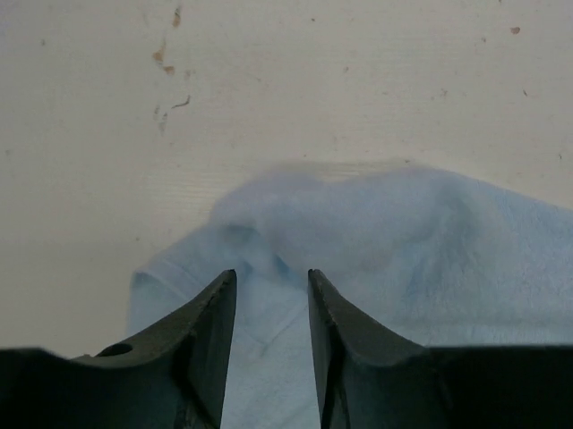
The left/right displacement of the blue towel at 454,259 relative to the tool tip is 128 mm right.
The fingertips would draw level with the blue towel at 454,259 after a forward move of 65 mm.
